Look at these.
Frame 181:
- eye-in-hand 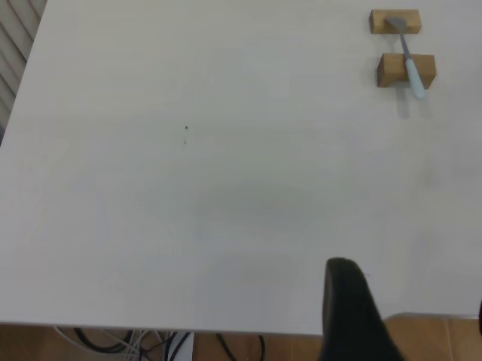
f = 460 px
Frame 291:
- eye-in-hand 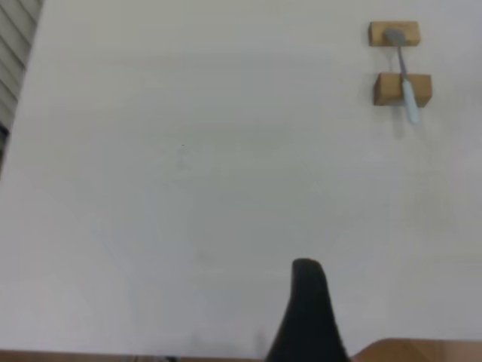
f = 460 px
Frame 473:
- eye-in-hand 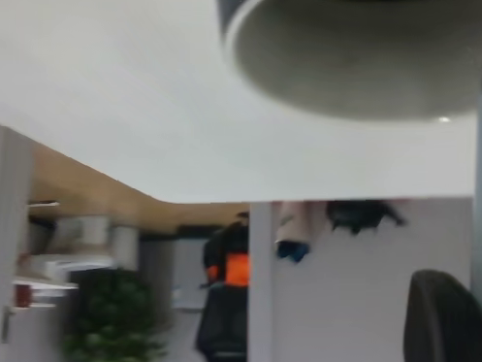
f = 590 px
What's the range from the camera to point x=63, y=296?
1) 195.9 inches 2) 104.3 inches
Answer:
1
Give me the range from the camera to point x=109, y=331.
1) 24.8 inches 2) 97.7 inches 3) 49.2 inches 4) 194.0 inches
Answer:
4
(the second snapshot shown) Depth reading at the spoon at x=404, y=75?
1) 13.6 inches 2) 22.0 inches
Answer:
2
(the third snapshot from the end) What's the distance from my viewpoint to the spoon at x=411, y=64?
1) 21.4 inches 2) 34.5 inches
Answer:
1
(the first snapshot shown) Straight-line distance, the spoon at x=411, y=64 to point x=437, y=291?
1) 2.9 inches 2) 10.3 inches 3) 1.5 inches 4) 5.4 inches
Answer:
2
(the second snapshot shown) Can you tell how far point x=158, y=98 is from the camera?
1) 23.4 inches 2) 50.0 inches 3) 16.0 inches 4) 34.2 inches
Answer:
1
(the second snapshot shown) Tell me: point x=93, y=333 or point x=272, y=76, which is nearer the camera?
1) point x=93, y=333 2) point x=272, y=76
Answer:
1
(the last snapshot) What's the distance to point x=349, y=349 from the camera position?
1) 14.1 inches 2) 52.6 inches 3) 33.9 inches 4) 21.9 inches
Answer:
2
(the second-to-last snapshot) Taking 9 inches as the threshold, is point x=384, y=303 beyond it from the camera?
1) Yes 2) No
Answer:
1
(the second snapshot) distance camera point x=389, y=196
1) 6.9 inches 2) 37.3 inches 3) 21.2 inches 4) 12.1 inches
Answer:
3
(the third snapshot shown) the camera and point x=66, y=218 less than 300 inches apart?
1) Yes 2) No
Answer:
1
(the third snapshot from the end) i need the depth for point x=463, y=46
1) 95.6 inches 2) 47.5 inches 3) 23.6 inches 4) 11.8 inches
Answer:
3
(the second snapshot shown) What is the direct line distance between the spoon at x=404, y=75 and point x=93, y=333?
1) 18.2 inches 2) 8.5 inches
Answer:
1
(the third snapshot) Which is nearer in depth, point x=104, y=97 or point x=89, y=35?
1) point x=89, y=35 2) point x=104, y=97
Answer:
1
